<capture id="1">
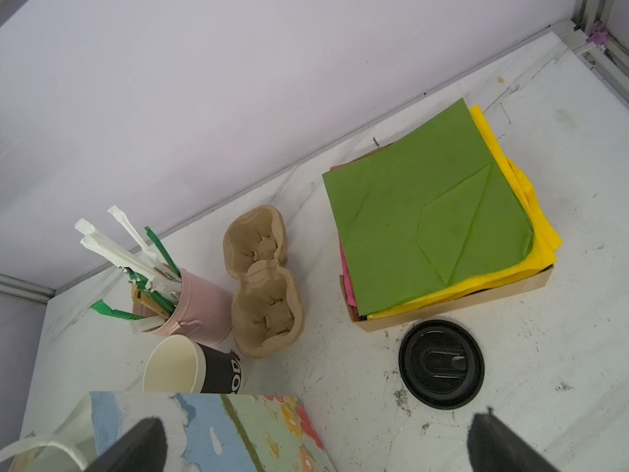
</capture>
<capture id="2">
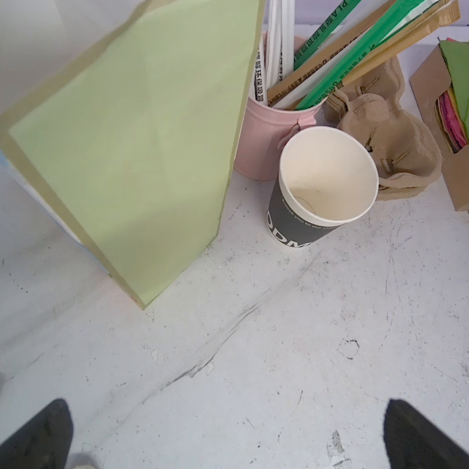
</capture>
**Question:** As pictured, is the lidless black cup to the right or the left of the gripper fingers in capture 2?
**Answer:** right

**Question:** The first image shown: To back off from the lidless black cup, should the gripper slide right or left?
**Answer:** right

